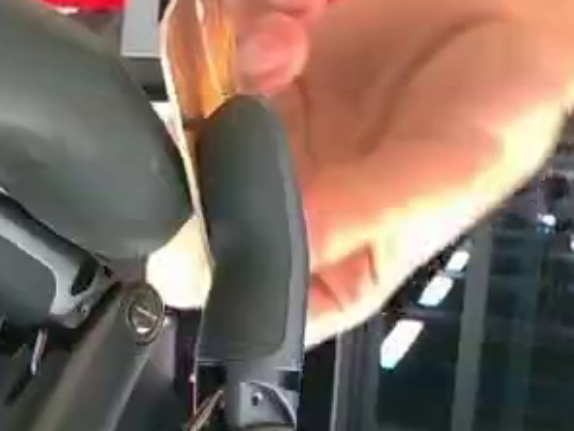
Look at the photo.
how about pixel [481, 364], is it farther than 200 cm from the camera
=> yes
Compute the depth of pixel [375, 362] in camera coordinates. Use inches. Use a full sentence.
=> In camera coordinates, pixel [375, 362] has a depth of 137.9 in.
